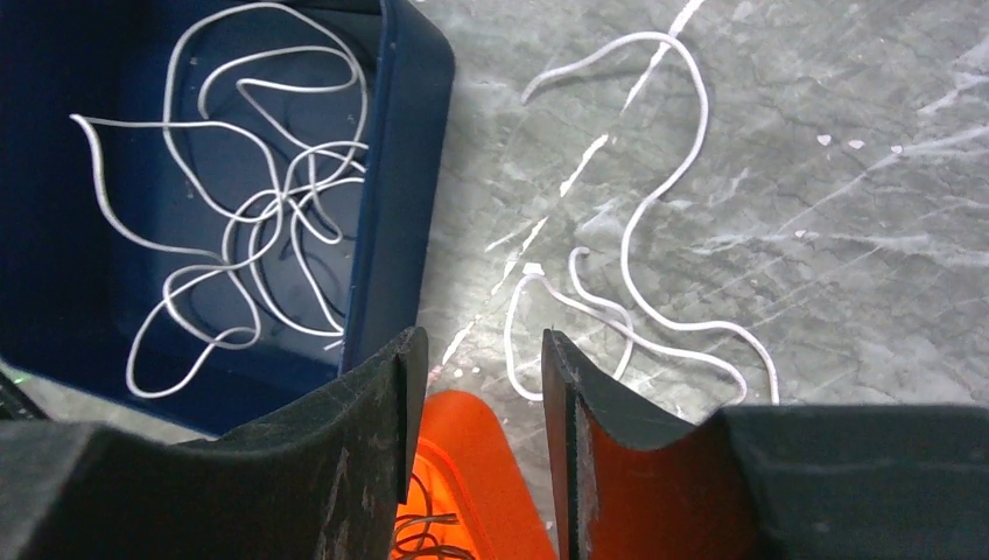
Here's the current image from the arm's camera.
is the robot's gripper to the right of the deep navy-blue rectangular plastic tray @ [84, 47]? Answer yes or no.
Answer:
yes
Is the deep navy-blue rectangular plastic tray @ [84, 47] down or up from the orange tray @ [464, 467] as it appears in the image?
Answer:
up
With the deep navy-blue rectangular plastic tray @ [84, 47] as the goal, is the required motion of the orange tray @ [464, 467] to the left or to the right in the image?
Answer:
left
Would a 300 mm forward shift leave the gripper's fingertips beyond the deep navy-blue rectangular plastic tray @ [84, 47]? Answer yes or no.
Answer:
yes
